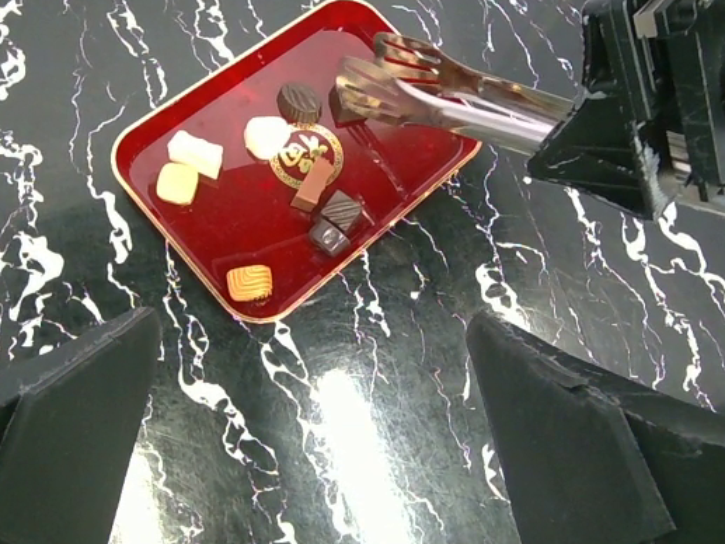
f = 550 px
Q1. The dark chocolate seen at x=342, y=212 vs the gold emblem seen at x=312, y=142, closer to tool tip?
A1. The dark chocolate

Q2. How far does the TCP still need to travel forward to reach the level of the red tray seen at x=243, y=222 (cm)?
A2. 18.3 centimetres

Q3. In image terms, is the red tray seen at x=243, y=222 left of the end effector? Yes or no?
A3. Yes

